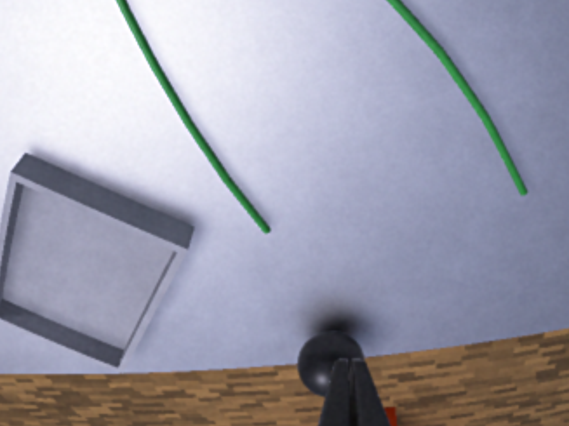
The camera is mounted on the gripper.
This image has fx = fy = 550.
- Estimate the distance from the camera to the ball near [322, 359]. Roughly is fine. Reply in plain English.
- The scene depth at the ball near [322, 359] is 328mm.
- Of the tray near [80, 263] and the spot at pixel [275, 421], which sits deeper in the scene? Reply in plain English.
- Of the tray near [80, 263] and the spot at pixel [275, 421], the one sitting further away is the spot at pixel [275, 421].
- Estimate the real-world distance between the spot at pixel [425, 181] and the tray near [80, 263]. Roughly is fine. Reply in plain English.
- In the real scene, the spot at pixel [425, 181] and the tray near [80, 263] are separated by 213mm, point to point.
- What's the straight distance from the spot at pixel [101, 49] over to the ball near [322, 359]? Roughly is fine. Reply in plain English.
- Taking depth into account, the spot at pixel [101, 49] and the ball near [322, 359] are 217mm apart.
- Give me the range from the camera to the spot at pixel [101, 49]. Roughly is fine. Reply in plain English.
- The distance between the lens and the spot at pixel [101, 49] is 247mm.
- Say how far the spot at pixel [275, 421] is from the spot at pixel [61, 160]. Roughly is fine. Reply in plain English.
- The Euclidean distance from the spot at pixel [275, 421] to the spot at pixel [61, 160] measures 1564mm.
